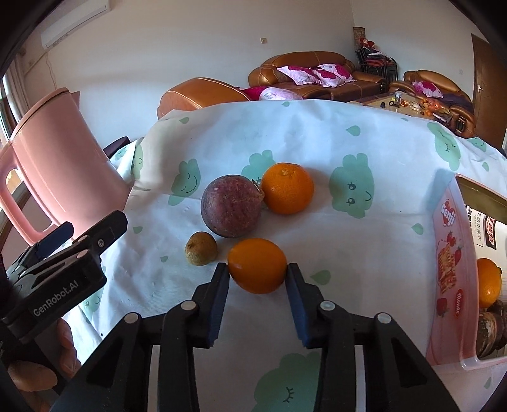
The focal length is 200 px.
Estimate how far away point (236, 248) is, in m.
0.12
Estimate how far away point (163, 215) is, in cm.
20.3
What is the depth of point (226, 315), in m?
0.12
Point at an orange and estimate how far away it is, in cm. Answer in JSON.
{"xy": [257, 263], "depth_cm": 11.1}
